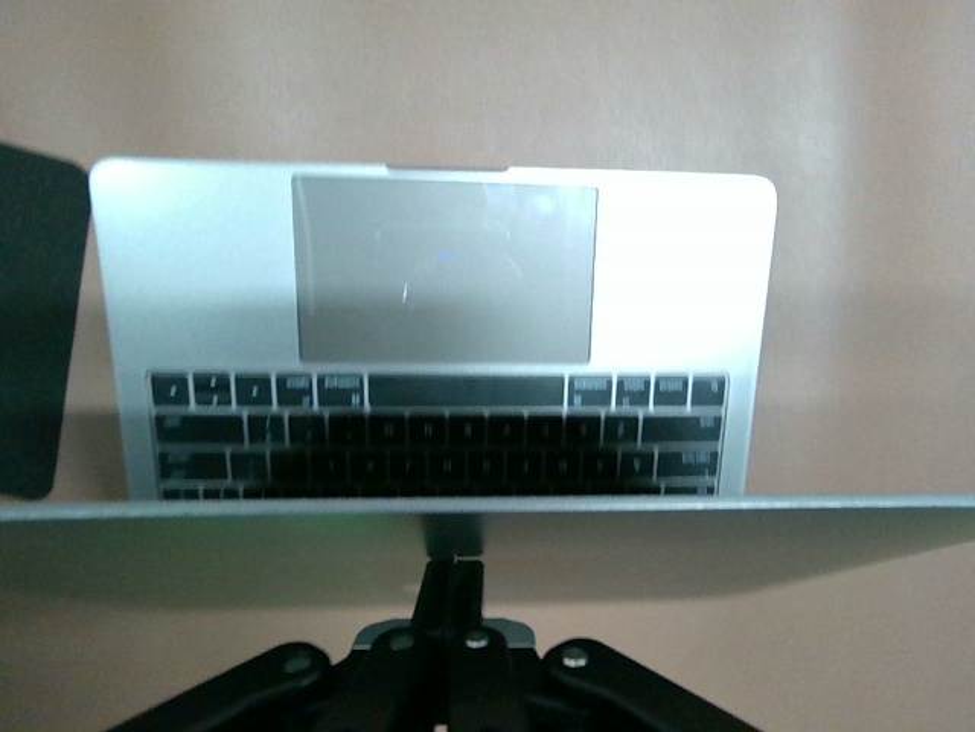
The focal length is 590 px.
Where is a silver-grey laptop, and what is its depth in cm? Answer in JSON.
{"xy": [332, 331], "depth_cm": 27.0}
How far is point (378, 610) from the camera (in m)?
0.306
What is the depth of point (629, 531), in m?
0.155
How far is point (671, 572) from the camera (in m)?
0.311
